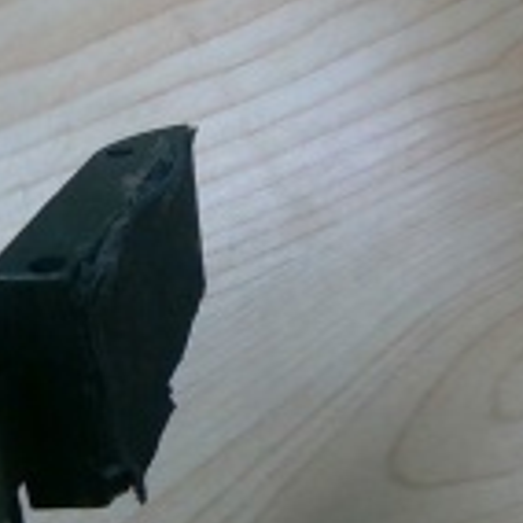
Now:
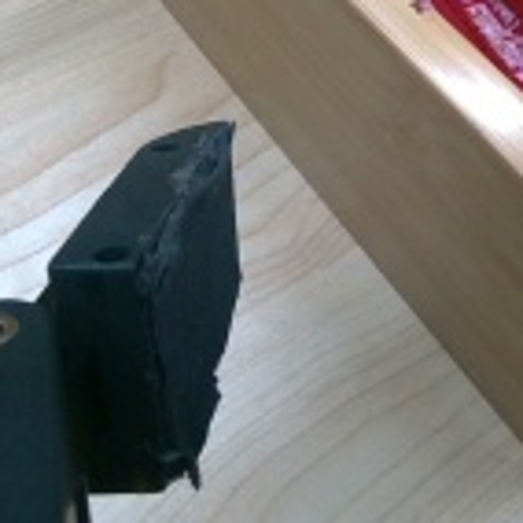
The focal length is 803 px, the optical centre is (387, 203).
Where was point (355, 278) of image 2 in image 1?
out of view
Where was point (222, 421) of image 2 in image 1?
[451, 271]
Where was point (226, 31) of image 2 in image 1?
out of view
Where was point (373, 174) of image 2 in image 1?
out of view
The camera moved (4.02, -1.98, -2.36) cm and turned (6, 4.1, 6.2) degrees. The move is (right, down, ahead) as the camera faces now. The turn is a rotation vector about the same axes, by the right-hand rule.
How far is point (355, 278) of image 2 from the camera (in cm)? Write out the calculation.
Same point in image 1: out of view, so can't triangulate
Estimated depth ~ 20.0 cm
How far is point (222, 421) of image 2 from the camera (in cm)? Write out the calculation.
Same point in image 1: (451, 271)
Lens distortion: small
Without the rotation = (451, 271) rotated by (-6, -4.1, -6.2) degrees = (406, 352)
Shift in x = 406 - 222 = 184 px
Pixels from centre = 406 - 387 = 19 px
Depth = (focal length * move right - pixels from centre * move ahead) / shift = (803 * 4.02 - 19 * (-2.36)) / 184 = (3228.06 - (-44.84)) / 184 = 3272.9 / 184 = 17.8 cm
